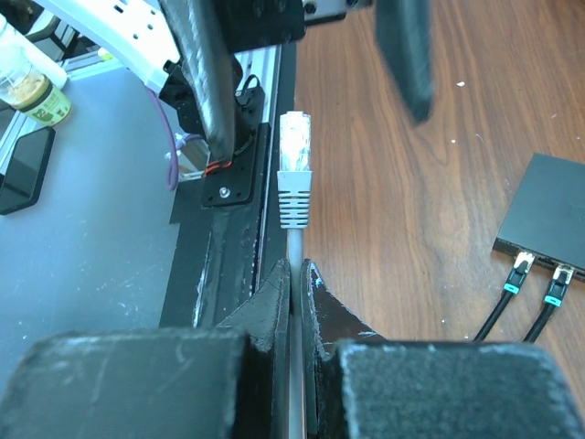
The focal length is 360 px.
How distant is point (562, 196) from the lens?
1.032 ft

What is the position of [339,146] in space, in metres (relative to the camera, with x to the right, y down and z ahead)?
(0.050, -0.098, 0.450)

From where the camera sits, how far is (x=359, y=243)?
38.1 cm

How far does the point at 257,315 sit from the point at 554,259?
303 mm

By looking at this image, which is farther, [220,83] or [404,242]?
[404,242]

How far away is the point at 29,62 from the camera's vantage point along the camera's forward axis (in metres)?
0.614

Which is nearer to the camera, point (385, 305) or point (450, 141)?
point (385, 305)

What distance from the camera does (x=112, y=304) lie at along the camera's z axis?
440 millimetres

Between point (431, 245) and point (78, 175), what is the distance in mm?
549

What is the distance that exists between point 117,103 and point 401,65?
65.8 centimetres

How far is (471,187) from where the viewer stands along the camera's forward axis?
1.218 feet

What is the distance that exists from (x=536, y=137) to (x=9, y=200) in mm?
756

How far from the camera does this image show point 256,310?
0.092 m

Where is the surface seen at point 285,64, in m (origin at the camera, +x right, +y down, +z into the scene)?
(-0.022, -0.250, 0.558)

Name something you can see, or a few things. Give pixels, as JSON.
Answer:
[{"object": "clear-tipped pale grey network plug", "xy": [294, 165]}]

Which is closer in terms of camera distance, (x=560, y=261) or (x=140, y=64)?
(x=560, y=261)

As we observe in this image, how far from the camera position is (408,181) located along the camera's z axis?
39.7 centimetres

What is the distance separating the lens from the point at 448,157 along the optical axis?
0.395 metres
